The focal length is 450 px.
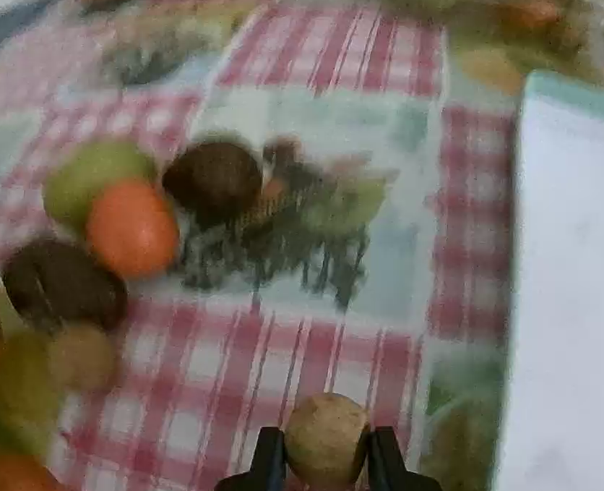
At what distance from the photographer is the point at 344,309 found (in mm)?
156

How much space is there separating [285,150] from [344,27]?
0.12 metres

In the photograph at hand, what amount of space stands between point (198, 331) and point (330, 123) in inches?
4.55

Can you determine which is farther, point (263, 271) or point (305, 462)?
point (263, 271)

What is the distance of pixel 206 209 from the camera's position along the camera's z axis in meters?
0.17

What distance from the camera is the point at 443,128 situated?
20.0 centimetres

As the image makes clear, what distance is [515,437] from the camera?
11.9 cm

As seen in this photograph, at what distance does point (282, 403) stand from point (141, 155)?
0.12m

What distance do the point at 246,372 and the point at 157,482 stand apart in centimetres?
5.0

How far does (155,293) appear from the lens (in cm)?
16.9

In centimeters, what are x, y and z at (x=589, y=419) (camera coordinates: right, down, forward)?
(9.8, 5.4, 11.8)

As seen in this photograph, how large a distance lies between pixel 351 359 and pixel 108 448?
0.306 feet

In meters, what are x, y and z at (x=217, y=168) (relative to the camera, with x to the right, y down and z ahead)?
(-0.032, -0.030, 0.166)

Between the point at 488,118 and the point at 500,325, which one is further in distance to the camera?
the point at 488,118

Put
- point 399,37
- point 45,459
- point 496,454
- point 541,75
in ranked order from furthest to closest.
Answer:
1. point 399,37
2. point 541,75
3. point 45,459
4. point 496,454

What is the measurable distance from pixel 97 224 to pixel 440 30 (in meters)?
0.23

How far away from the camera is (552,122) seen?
18.1cm

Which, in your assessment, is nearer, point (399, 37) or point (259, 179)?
point (259, 179)

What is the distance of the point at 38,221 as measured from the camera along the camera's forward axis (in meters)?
0.20

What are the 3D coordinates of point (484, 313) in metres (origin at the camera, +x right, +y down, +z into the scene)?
(0.066, 0.023, 0.150)

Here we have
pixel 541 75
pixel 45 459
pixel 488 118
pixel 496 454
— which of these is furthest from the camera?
pixel 488 118

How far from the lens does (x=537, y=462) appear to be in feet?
0.37

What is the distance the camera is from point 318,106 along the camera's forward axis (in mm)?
215
